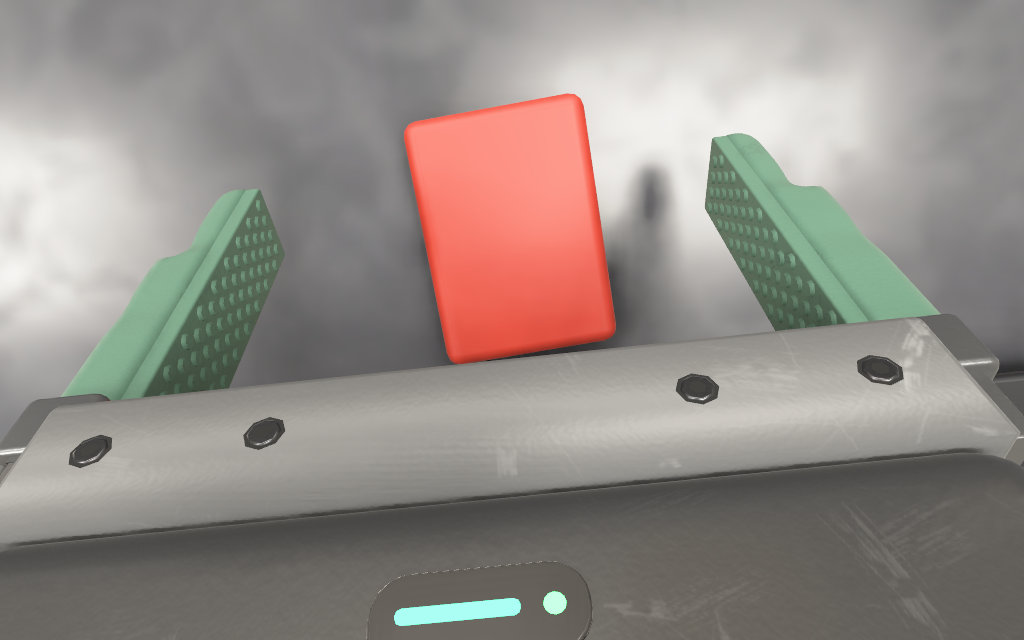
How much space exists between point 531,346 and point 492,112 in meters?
0.07

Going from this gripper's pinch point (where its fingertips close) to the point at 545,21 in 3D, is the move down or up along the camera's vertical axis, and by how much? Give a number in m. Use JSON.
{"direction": "up", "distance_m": 0.060}

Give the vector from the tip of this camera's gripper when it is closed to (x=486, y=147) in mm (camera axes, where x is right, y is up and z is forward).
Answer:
(-2, 21, 30)

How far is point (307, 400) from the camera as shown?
3.03 inches

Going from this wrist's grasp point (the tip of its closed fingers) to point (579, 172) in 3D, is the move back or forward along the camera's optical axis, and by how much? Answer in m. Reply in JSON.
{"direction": "forward", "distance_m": 0.031}

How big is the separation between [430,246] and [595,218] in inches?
2.05

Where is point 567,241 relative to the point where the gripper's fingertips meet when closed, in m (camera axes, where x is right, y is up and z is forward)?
(0.023, -0.007, 0.035)

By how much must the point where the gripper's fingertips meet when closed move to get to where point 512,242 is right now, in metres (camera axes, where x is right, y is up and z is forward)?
(0.006, -0.007, 0.035)

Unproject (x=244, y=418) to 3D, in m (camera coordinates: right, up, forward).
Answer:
(-0.032, -0.012, 0.076)

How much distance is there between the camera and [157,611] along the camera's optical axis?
0.06 metres

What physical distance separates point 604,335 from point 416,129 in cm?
8.6

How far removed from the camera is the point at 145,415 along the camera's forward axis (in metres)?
0.08

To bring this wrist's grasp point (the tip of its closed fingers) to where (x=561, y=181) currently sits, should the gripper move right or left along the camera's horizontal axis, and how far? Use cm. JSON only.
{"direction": "right", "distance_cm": 2.1}

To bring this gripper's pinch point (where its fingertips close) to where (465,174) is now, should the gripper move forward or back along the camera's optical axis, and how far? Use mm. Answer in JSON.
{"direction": "forward", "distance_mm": 31}

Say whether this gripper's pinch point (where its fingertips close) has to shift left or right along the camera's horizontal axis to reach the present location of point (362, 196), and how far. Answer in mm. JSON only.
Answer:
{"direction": "left", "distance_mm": 42}

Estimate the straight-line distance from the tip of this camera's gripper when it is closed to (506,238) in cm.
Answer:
3.6

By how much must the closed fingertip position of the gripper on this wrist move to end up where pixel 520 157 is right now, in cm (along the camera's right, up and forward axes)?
(0.9, 1.8, 3.0)

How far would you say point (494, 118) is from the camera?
189mm

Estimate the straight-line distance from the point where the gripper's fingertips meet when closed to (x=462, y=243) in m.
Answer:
0.04

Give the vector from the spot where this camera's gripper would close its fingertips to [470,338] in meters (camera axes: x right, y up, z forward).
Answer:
(-0.007, -0.037, 0.041)
